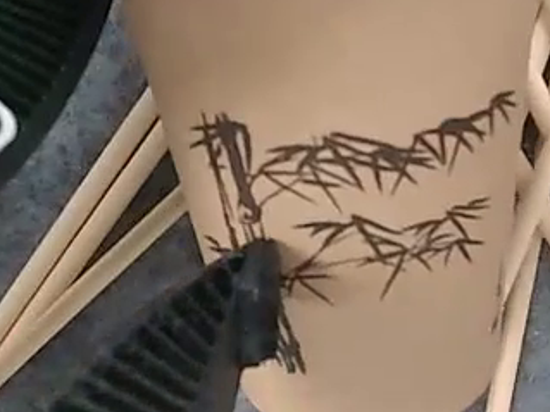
[request] Distance of pixel (x=187, y=162) relative to pixel (x=97, y=245), in millimeters? No need to be exact. Return JSON.
[reply] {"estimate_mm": 73}
[request] Distance of pixel (x=468, y=276) relative to pixel (x=12, y=207), in millimeters? No need to be exact. Return JSON.
[reply] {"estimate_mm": 117}
[request] Distance of pixel (x=393, y=133) relative to pixel (x=473, y=143), in millimeters? No need to be exact. Return JSON.
[reply] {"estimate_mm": 14}
[request] distance camera pixel (x=468, y=276)
Use millimeters. No need to be exact. Return JSON.
[reply] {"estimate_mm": 129}
[request] What is the depth value of pixel (x=18, y=199), in millimeters? No need to be exact. Return JSON.
[reply] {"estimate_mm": 195}
